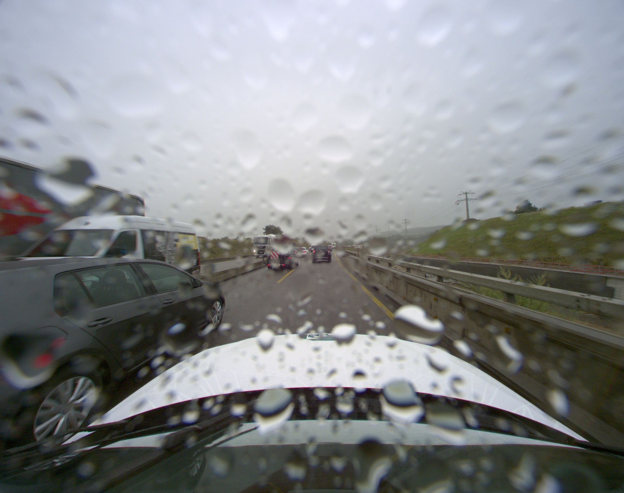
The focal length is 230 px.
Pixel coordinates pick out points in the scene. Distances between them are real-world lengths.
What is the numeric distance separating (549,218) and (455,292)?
86947 millimetres

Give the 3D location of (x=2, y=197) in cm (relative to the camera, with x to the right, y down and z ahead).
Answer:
(-815, -121, 607)

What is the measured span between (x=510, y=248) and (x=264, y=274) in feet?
229

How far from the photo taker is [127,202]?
10.2 metres

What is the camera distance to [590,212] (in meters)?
53.0

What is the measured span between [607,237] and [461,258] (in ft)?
125

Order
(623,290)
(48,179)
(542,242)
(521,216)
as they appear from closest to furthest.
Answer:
(48,179) < (623,290) < (542,242) < (521,216)

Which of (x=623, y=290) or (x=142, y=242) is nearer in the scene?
(x=142, y=242)

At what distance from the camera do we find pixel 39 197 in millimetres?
6982

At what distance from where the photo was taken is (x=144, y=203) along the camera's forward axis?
36.7 feet

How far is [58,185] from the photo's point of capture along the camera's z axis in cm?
745

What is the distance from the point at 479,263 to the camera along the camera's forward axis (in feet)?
202

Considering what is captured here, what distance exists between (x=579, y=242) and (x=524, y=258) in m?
8.81

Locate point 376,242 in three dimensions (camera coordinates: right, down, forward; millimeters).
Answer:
(4292, -196, 16622)

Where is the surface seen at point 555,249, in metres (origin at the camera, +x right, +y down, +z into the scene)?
(47.54, 0.76, 46.53)

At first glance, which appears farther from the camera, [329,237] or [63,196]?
[329,237]

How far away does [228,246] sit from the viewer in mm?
52258

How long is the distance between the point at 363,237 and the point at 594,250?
48.1 metres

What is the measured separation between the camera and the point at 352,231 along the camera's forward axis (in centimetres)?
1697

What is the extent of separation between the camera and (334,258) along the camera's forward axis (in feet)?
56.2

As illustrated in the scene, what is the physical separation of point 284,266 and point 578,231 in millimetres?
62756

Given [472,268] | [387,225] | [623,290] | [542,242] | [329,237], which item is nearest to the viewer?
[387,225]

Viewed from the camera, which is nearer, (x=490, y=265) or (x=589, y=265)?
(x=589, y=265)
